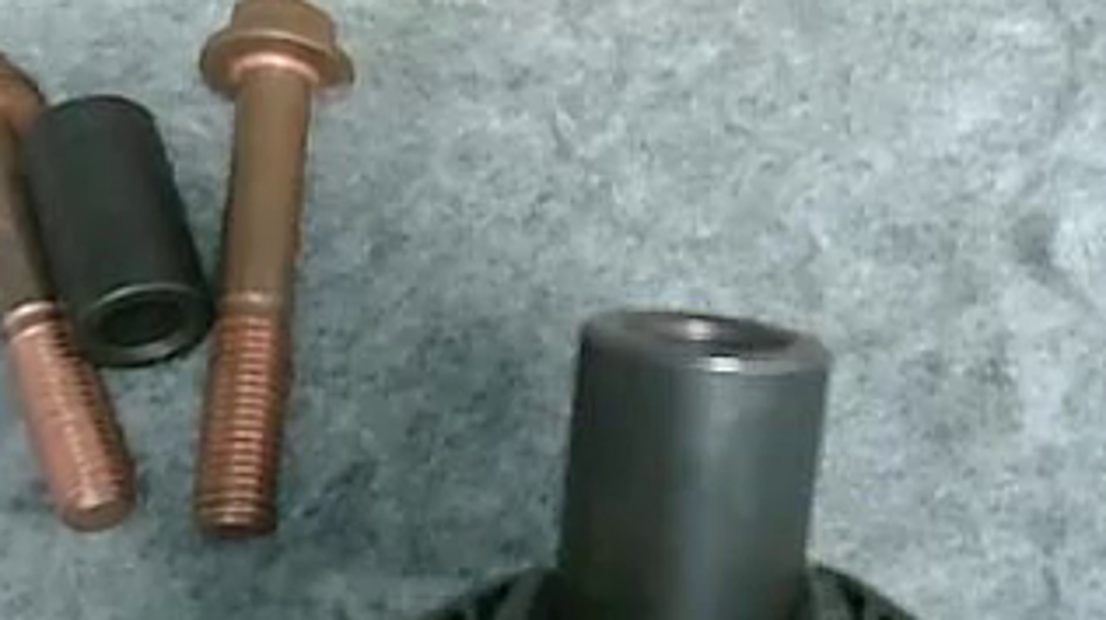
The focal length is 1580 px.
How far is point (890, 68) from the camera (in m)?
0.221
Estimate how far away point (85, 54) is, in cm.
23.7
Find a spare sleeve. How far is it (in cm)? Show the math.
Location: (117, 229)
Edge pixels: (68, 99), (156, 362)
Size in pixels = sqrt((156 - 68)^2 + (362 - 99)^2) = 277 px
Actual size ≈ 3.8 cm
Depth = focal length * actual size / size in pixels = 1580 * 3.8 / 277 = 21.7 cm
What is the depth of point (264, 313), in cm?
20.4
